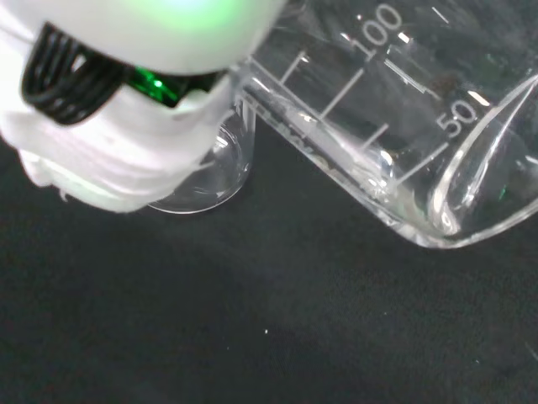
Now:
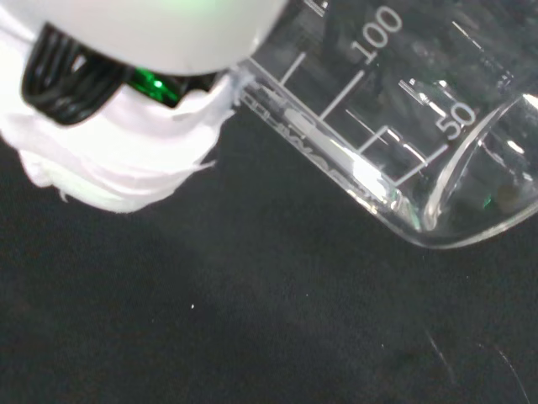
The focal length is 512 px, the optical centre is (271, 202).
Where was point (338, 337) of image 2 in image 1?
[426, 355]
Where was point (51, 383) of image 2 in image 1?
out of view
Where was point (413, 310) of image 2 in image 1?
[506, 322]
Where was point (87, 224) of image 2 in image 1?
[160, 260]
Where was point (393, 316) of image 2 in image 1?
[485, 330]
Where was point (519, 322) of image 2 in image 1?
out of view
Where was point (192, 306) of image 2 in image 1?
[266, 331]
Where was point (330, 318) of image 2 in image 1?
[414, 336]
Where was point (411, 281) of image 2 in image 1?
[499, 291]
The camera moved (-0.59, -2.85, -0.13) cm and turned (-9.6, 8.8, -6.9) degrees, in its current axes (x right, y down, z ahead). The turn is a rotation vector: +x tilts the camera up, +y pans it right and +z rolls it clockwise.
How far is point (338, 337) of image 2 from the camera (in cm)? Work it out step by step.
Match in image 1: (426, 355)
Lens distortion: small
Without the rotation = (426, 355) rotated by (9.6, -8.8, 6.9) degrees = (326, 274)
Parallax in y = 274 - 337 = -63 px
Pixels from centre = 274 - 202 = 72 px
Depth = (focal length * move down - pixels from centre * move ahead) / parallax = (512 * (-2.85) - 72 * (-0.13)) / (-63) = (-1459.2 - (-9.36)) / (-63) = -1449.84 / (-63) = 23.0 cm
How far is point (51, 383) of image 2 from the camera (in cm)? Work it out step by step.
Match in image 1: out of view, so can't triangulate
Estimated depth ~ 19.2 cm
